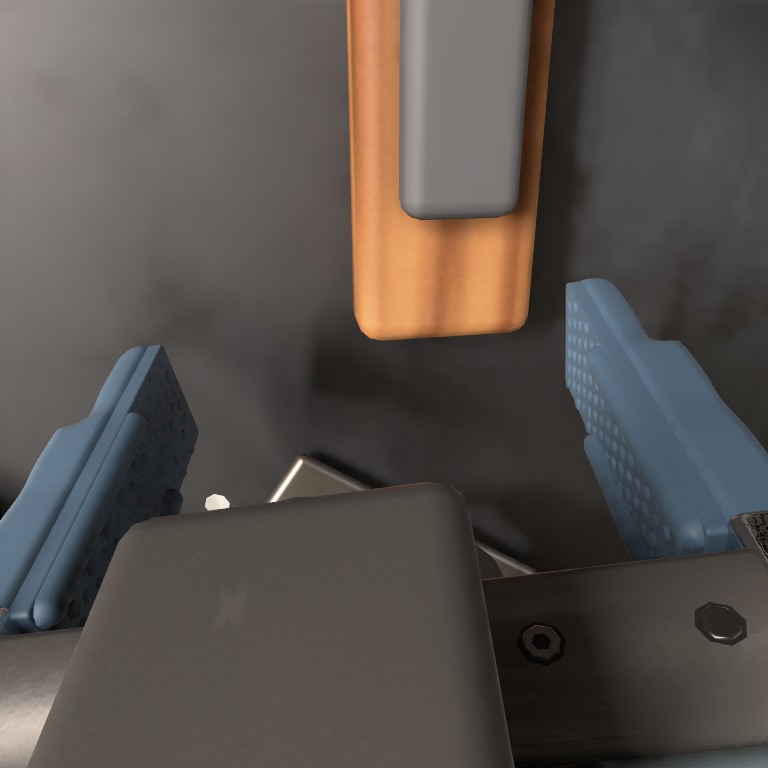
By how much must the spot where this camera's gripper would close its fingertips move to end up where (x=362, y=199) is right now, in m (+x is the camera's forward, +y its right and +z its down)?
(0.007, -0.002, -0.042)

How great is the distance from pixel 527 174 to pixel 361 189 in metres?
0.044

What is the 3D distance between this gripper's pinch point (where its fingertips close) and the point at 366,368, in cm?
4.6

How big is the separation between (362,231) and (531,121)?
0.167 feet

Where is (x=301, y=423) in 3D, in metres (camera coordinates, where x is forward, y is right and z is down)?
(0.208, -0.027, 0.013)

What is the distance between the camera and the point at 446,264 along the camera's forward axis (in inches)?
6.82

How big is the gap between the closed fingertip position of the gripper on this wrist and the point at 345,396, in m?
0.050

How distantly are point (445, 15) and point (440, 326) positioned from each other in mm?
76

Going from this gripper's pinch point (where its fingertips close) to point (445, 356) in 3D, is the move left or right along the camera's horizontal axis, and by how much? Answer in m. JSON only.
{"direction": "right", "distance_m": 0.023}

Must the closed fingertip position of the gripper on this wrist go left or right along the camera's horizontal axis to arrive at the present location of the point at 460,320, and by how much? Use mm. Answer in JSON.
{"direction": "right", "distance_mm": 25}

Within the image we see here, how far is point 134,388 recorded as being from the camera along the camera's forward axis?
13.8 cm

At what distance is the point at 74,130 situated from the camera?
6.48 inches

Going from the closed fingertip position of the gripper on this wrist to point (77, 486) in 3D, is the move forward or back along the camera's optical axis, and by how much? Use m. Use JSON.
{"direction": "back", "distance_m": 0.044}

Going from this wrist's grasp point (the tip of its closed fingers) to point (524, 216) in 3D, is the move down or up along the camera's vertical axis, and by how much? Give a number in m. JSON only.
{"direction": "up", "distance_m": 0.039}

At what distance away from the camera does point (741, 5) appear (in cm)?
18.3

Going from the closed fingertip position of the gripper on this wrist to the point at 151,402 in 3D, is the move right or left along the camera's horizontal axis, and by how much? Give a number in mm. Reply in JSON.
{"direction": "left", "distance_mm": 48}

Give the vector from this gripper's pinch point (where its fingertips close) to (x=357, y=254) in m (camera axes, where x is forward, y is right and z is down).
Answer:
(0.015, -0.004, -0.030)

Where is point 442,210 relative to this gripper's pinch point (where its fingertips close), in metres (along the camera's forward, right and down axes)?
(0.000, 0.018, -0.037)

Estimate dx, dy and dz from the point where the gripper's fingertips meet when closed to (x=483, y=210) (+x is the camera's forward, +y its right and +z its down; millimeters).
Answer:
(2, 28, -38)

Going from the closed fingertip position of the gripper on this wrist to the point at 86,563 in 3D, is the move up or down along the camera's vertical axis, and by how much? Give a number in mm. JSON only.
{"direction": "down", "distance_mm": 34}
